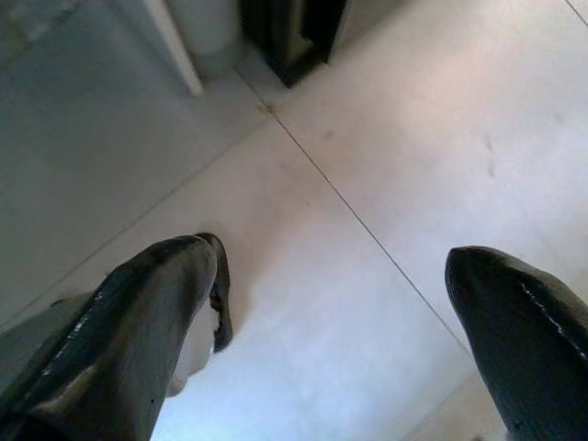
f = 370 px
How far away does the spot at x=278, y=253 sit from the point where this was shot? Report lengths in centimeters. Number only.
65.6
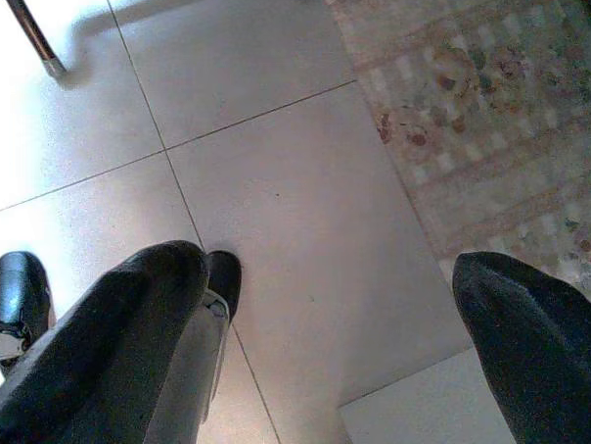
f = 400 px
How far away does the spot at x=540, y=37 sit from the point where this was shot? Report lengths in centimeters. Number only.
72.2
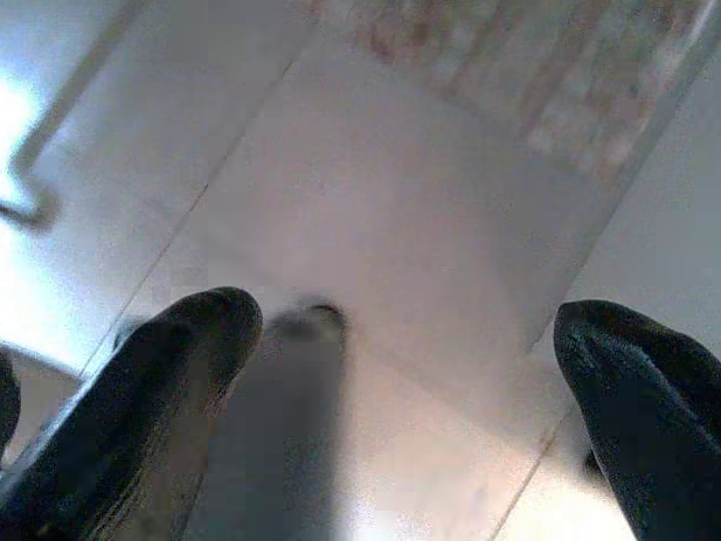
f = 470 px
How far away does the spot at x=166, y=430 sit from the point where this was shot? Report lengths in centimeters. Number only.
6.5
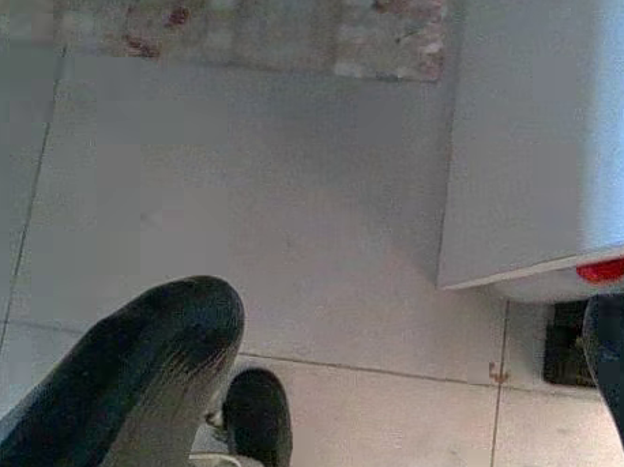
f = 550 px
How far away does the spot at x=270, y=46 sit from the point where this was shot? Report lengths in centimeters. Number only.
72.4
